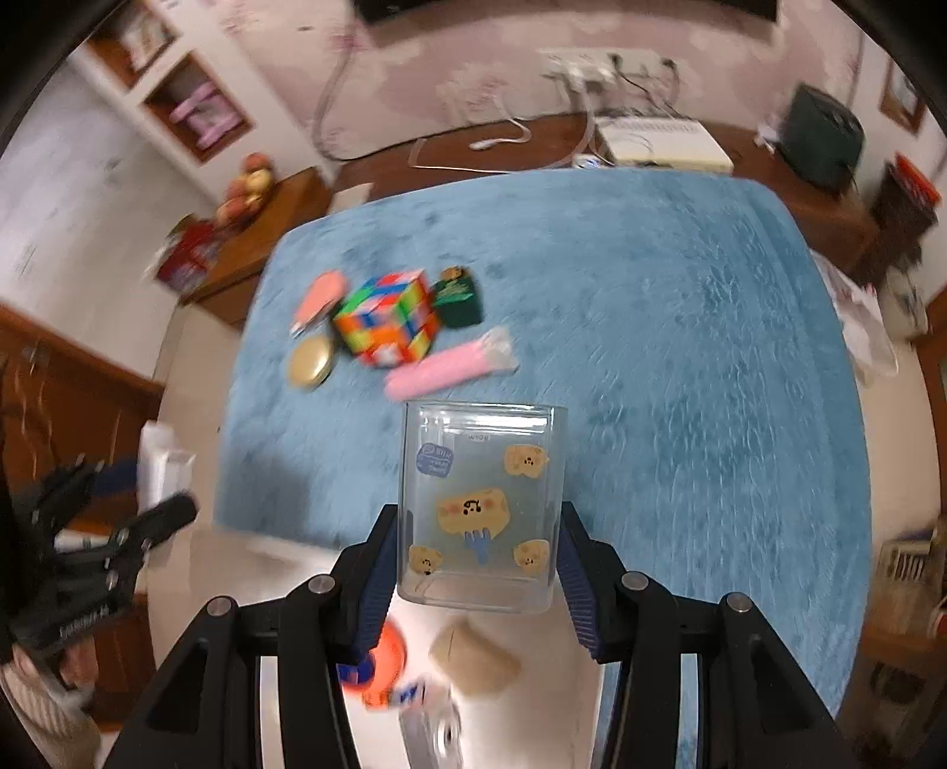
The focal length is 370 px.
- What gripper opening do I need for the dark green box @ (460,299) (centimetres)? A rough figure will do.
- 4 centimetres wide.
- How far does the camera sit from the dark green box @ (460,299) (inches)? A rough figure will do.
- 11 inches or so.
